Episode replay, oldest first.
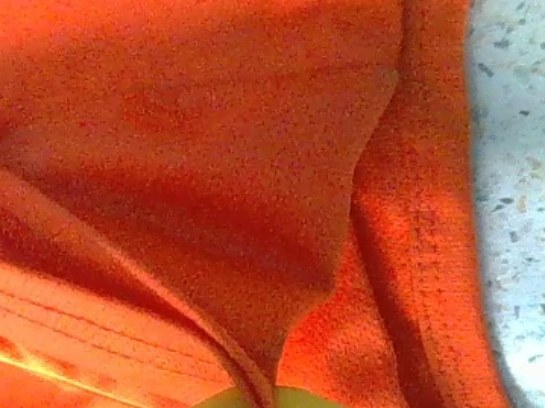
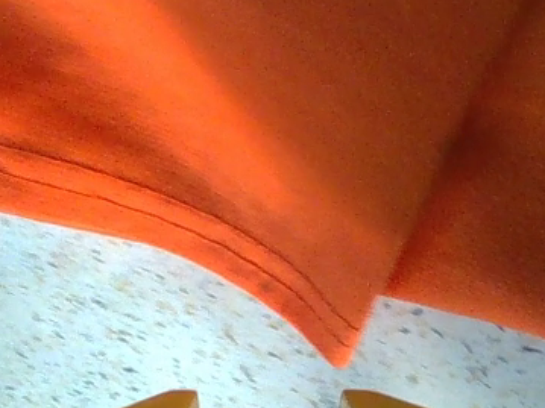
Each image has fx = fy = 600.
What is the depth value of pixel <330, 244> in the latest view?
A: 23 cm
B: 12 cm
B
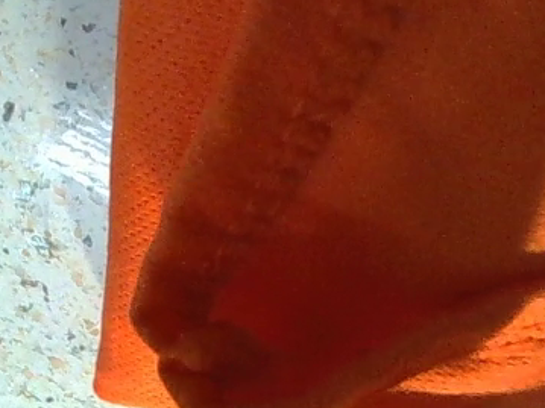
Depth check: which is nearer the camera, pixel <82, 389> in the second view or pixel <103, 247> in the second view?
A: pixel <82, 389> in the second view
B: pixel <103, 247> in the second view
B
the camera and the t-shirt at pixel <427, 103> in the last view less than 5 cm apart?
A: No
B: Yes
A
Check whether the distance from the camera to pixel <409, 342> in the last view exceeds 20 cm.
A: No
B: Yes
A
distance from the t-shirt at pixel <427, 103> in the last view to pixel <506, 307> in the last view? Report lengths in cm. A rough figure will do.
3 cm
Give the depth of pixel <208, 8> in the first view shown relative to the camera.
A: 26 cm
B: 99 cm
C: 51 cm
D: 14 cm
D
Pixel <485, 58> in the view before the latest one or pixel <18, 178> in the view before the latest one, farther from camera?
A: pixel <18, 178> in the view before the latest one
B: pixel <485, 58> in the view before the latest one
A
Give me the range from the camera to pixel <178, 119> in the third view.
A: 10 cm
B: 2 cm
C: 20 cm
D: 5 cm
A
